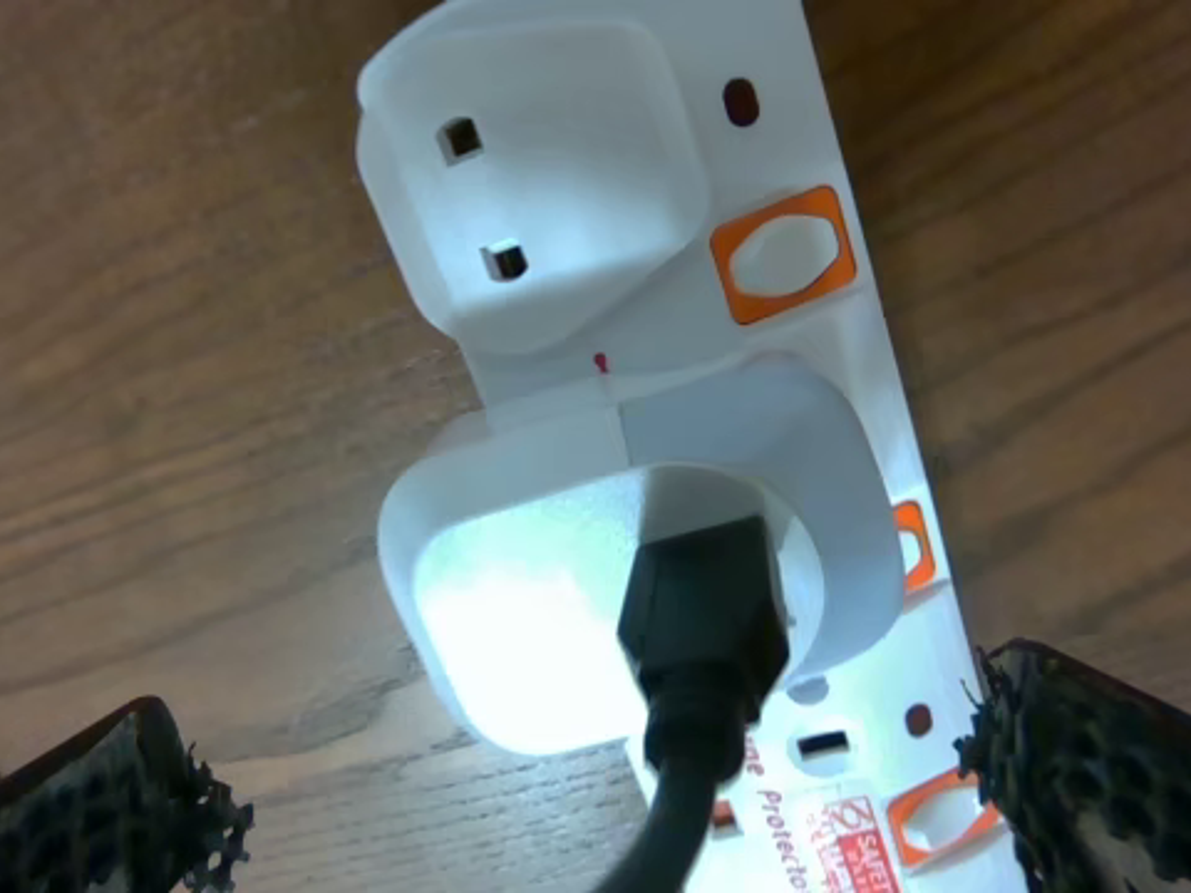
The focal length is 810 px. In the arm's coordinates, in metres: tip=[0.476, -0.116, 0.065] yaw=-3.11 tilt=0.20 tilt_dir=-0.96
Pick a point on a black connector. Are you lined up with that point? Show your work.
Black connector: pixel (700, 631)
Where the gripper would land: (574, 646)
Gap right in the picture ≈ 0.015 m
Gap up in the picture ≈ 0.022 m
Picture right, in the arm's axes = (cos(yaw), sin(yaw)) = (cos(-3.11), sin(-3.11)) = (-1.000, -0.032)
Picture up, in the arm's axes = (-sin(yaw), cos(yaw)) = (0.032, -1.000)
Move = gap right × picture right + gap up × picture up = 0.015 × (-1.000, -0.032) + 0.022 × (0.032, -1.000) = (-0.014, -0.022) m
Goal = tip + move = (0.476, -0.116) + (-0.014, -0.022) = (0.462, -0.138) m
Length of the move = √((-0.014)² + (-0.022)²) = 0.026 m
Lined up (within 0.02 m)? 0.026 ≥ 0.02, so no
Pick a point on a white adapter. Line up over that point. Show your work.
White adapter: pixel (601, 152)
Where the gripper would land: (574, 646)
Gap right in the picture ≈ 0.001 m
Gap up in the picture ≈ 0.069 m
Picture right, in the arm's axes = (cos(yaw), sin(yaw)) = (cos(-3.11), sin(-3.11)) = (-1.000, -0.032)
Picture up, in the arm's axes = (-sin(yaw), cos(yaw)) = (0.032, -1.000)
Move = gap right × picture right + gap up × picture up = 0.001 × (-1.000, -0.032) + 0.069 × (0.032, -1.000) = (0.001, -0.069) m
Goal = tip + move = (0.476, -0.116) + (0.001, -0.069) = (0.477, -0.185) m
Length of the move = √(0.001² + (-0.069)²) = 0.069 m
Already lined up (within 0.02 m)? 0.069 ≥ 0.02, so no
